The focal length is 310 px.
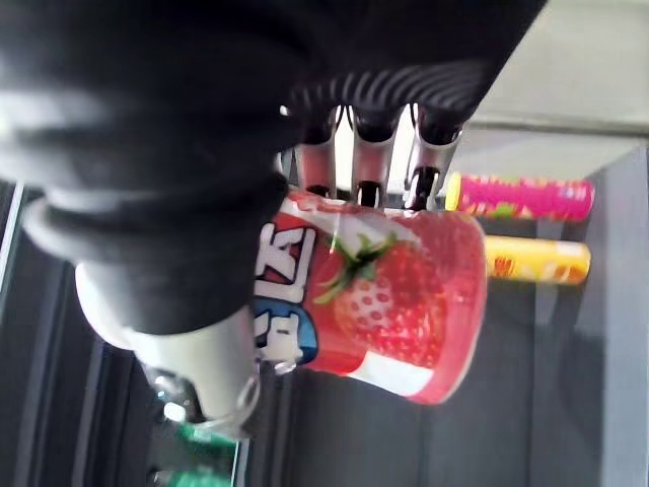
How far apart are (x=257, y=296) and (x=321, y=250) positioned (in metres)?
0.025

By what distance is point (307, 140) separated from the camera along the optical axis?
0.128 metres

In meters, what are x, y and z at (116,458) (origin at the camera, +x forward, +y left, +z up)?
(0.631, 0.417, -0.422)

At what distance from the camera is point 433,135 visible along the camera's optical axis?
4.77 inches

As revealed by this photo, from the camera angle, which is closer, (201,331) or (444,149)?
(201,331)

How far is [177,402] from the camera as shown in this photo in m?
0.074

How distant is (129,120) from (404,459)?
759mm

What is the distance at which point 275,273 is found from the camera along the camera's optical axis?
9.4 centimetres

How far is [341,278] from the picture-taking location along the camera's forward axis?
96 mm

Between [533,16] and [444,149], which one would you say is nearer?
[533,16]

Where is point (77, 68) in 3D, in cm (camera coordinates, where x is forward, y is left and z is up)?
(3.7, 2.9, 2.3)

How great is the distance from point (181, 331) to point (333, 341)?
0.156ft

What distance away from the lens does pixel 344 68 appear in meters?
0.065

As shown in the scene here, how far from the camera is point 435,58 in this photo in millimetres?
69

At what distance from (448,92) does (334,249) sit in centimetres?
5.4

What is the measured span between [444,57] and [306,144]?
69 mm

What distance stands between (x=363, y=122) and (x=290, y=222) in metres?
0.051

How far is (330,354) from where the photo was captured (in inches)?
3.81

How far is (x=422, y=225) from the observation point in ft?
0.330

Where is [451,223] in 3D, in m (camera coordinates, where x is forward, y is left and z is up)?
(0.102, -0.045, 0.010)

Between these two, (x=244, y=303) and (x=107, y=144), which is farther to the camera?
(x=244, y=303)

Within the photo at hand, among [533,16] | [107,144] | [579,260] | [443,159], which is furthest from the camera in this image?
[579,260]

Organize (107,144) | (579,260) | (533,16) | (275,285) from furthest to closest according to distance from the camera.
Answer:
(579,260)
(275,285)
(533,16)
(107,144)
